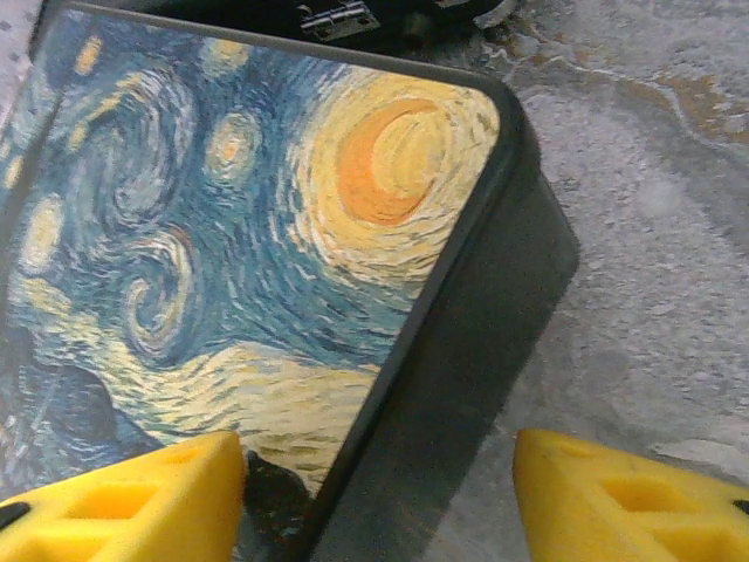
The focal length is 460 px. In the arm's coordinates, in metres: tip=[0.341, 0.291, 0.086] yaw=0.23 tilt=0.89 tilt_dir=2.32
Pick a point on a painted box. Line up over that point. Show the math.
Painted box: at (234, 211)
Going straight down, the gripper lands at: (381, 454)
Offset right in the picture ≈ -0.030 m
Offset up in the picture ≈ 0.056 m
Picture right, in the arm's axes = (cos(yaw), sin(yaw)) = (cos(0.23), sin(0.23)) = (0.974, 0.228)
Picture up, in the arm's axes = (-sin(yaw), cos(yaw)) = (-0.228, 0.974)
Move = offset right × picture right + offset up × picture up = -0.030 × (0.974, 0.228) + 0.056 × (-0.228, 0.974) = (-0.042, 0.048) m
Goal = tip + move = (0.341, 0.291) + (-0.042, 0.048) = (0.299, 0.339) m
Length of the move = √((-0.042)² + 0.048²) = 0.064 m
Lined up to begin with (within 0.02 m)? 0.064 ≥ 0.02, so no
